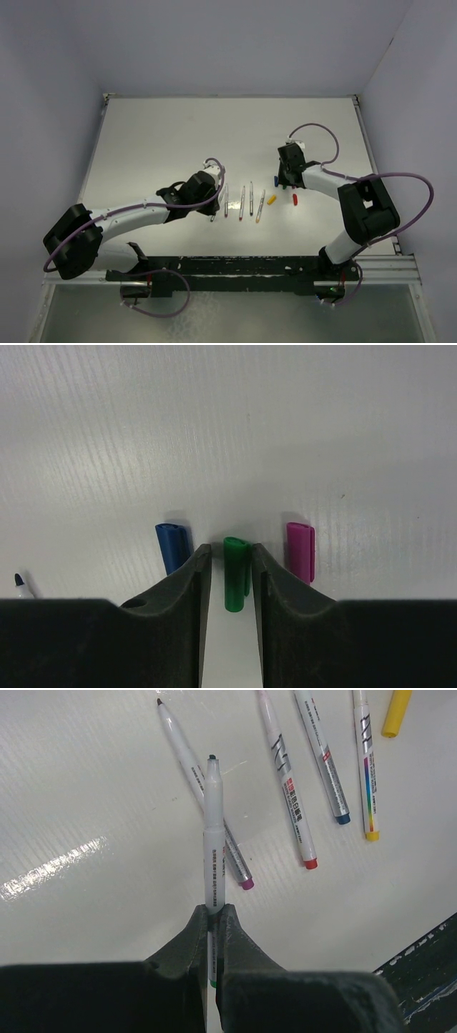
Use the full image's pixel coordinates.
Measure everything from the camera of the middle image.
Q: Where does the magenta cap @ (300,550) sit, left or right, with respect to the gripper?
A: right
Q: i need the depth for the blue cap @ (171,546)
A: 6 inches
